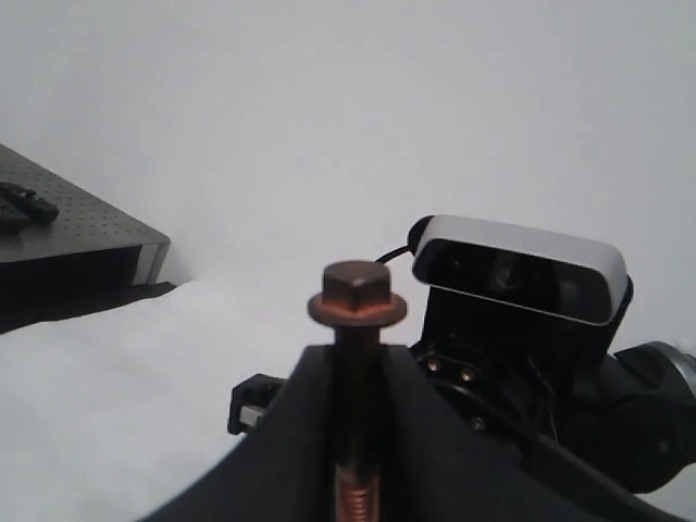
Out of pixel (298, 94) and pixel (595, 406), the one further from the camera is pixel (298, 94).
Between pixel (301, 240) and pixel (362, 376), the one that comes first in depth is pixel (362, 376).
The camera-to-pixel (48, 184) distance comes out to 884 mm.
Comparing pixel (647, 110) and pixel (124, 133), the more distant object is pixel (124, 133).
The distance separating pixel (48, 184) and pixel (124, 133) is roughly 147 mm.
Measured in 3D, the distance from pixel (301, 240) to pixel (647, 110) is 481 mm.
